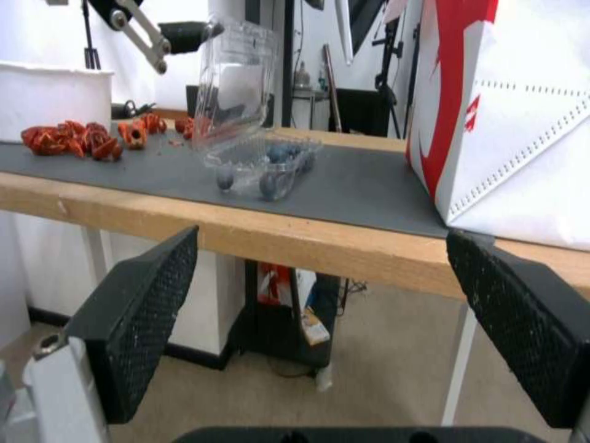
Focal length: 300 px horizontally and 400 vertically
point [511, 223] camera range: 25.5 centimetres.
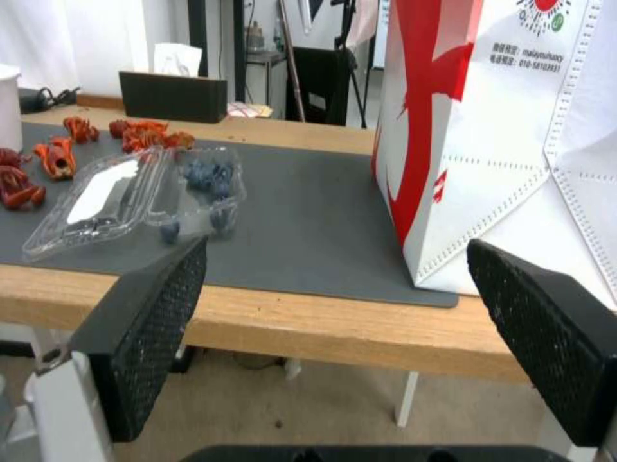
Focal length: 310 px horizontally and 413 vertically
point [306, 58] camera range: 263.3 centimetres.
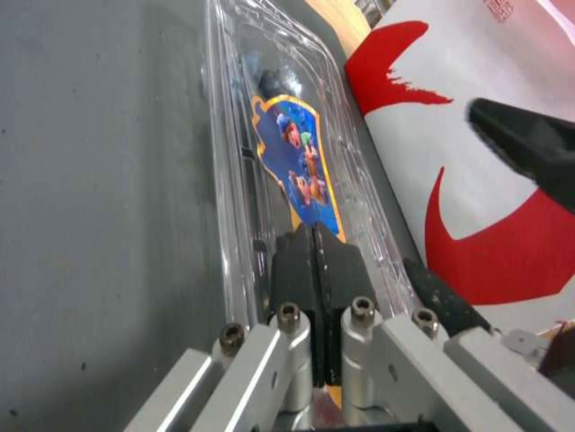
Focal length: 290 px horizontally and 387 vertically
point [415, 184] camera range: 30.6 centimetres.
